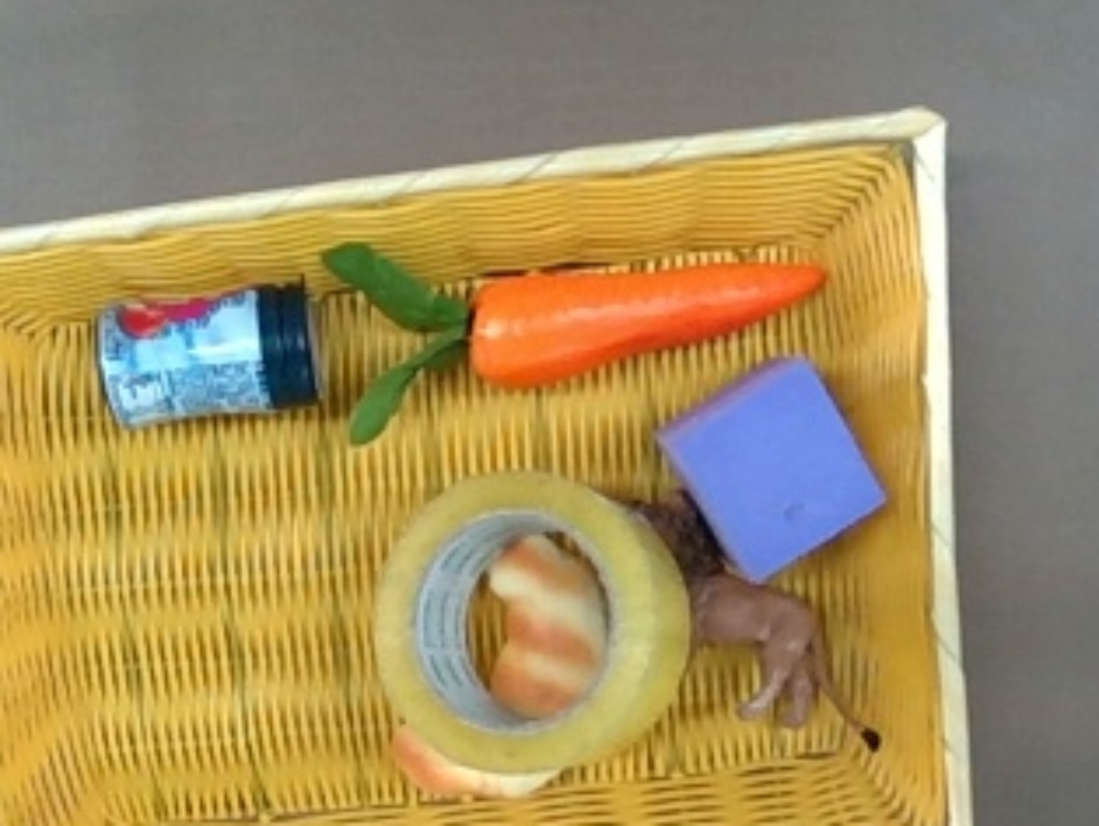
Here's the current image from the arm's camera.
If you resized a life-size image of the purple cube seen at [768, 463] to match the actual dimensions of the tape, would you be shrinking it?
(A) yes
(B) no
B

Panning which way, right or left, would be sensible if you want the purple cube seen at [768, 463] centred in the shot?
(A) right
(B) left
A

If a label said the tape is shorter than the yellow basket seen at [169, 719], would the label be inaccurate?
(A) no
(B) yes
A

If a banner gradually covered the image from the top down, which of the purple cube seen at [768, 463] or the tape would be hidden first?
(A) the tape
(B) the purple cube
B

In this photo, which edge of the purple cube seen at [768, 463] faces toward the tape: right or left?
(A) left
(B) right
A

Which side of the frame, left or right, is free of the yellow basket seen at [169, 719]?
(A) right
(B) left
A

